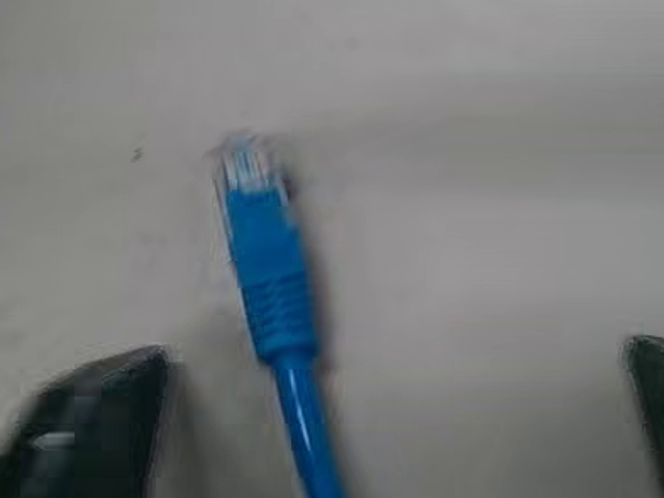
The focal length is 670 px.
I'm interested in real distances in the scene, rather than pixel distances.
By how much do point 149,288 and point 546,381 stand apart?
6.5 centimetres

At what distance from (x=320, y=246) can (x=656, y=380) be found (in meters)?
0.055

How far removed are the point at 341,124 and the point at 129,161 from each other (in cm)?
3.9

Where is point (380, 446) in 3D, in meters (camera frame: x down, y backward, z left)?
(0.029, -0.096, -0.007)

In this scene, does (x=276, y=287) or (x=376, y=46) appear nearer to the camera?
(x=276, y=287)

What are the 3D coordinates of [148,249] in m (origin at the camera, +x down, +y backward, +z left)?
(0.000, -0.114, 0.031)

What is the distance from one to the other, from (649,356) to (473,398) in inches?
1.01

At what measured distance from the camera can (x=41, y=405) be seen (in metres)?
0.074

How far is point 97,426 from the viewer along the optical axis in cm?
7.4

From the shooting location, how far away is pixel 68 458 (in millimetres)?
67

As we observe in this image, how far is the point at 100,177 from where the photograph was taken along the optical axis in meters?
0.122

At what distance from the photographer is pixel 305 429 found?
0.307 ft

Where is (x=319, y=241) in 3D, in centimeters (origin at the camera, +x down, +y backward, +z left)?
(-0.1, -11.4, 0.2)

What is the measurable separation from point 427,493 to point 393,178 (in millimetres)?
54

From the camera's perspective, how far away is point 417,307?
0.107m

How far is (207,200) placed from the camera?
4.67 inches

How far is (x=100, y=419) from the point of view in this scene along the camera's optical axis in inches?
2.94

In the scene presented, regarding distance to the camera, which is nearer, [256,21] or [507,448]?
[507,448]

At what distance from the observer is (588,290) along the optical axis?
0.104 metres

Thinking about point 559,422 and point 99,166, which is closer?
point 559,422
